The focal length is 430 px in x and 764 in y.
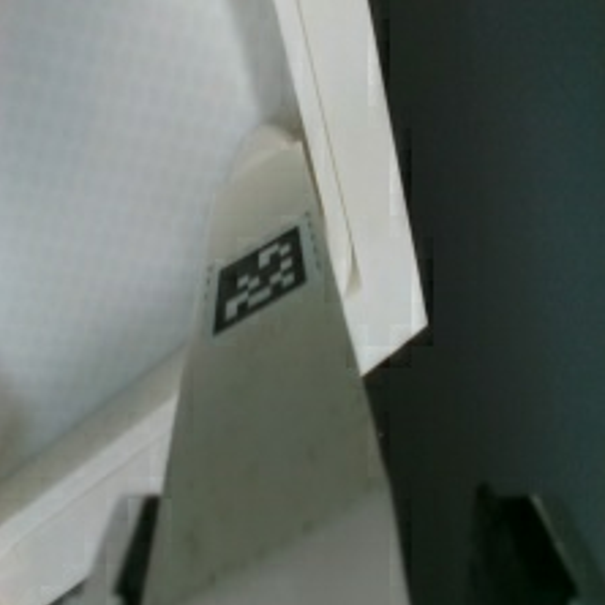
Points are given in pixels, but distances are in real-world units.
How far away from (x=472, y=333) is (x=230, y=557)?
0.17m

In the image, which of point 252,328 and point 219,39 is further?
point 219,39

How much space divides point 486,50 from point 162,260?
14.1 cm

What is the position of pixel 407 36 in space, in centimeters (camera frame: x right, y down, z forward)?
(4.1, -5.9, 16.9)

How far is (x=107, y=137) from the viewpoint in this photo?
0.17 m

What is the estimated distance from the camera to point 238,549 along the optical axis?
0.06 meters

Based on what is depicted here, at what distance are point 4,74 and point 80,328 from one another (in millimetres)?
61

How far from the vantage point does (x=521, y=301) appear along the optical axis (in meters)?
0.20

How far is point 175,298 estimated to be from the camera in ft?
0.60

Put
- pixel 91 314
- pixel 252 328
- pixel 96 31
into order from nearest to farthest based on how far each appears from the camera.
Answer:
1. pixel 252 328
2. pixel 96 31
3. pixel 91 314

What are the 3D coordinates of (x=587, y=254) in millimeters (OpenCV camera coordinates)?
(131, -12, 198)

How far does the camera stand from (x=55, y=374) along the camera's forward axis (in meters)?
0.19

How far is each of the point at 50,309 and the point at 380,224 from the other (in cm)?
13.7

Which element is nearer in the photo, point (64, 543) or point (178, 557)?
point (178, 557)

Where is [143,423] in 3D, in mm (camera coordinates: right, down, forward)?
(-62, 27, 169)

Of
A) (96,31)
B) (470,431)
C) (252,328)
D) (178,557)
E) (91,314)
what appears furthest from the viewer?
(470,431)

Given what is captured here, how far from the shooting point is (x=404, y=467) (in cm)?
21.7

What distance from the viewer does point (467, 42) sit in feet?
0.56

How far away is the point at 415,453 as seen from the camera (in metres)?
0.21

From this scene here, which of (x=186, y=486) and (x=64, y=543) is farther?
(x=64, y=543)

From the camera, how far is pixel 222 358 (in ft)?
0.30

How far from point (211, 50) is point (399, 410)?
125mm

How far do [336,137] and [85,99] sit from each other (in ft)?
0.31
